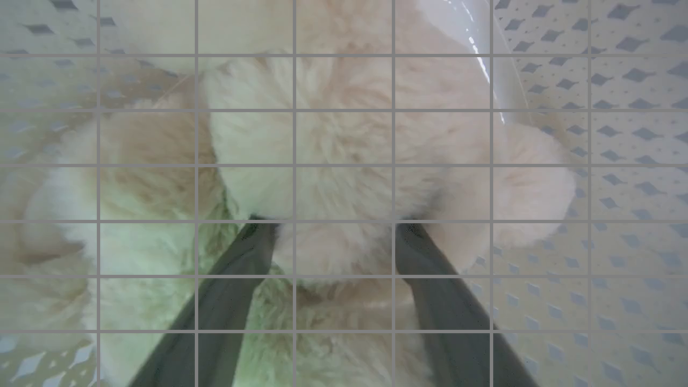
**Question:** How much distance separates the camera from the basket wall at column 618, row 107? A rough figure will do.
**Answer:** From the viewpoint of this photo, the basket wall at column 618, row 107 is 10 cm away.

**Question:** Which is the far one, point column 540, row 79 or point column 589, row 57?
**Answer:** Between point column 540, row 79 and point column 589, row 57, the object deeper in the scene is point column 540, row 79.

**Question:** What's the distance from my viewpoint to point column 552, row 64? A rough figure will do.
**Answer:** The depth of point column 552, row 64 is 12 cm.

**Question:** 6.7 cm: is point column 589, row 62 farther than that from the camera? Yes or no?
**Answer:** Yes.

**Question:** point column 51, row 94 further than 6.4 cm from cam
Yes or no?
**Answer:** Yes.

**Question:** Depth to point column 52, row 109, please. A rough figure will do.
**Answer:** In camera coordinates, point column 52, row 109 has a depth of 11 cm.

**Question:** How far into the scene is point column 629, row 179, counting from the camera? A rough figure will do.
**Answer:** The distance between the camera and point column 629, row 179 comes out to 11 cm.

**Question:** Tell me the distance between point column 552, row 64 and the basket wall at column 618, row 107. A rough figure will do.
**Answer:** In the real scene, point column 552, row 64 and the basket wall at column 618, row 107 are separated by 4 cm, point to point.

